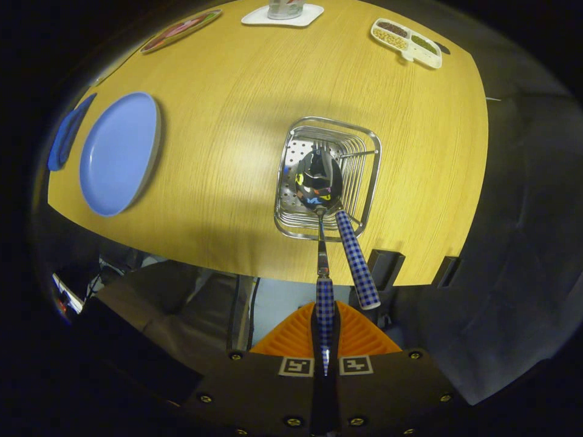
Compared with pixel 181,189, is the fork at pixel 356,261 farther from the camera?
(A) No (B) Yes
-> A
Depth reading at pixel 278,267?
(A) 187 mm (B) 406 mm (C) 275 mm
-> C
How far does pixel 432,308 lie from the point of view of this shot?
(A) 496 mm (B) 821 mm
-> A
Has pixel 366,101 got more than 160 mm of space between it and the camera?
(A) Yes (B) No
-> A
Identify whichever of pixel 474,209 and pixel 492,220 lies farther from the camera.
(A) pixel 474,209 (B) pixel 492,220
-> B
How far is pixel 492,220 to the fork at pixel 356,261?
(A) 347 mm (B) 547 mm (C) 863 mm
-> B
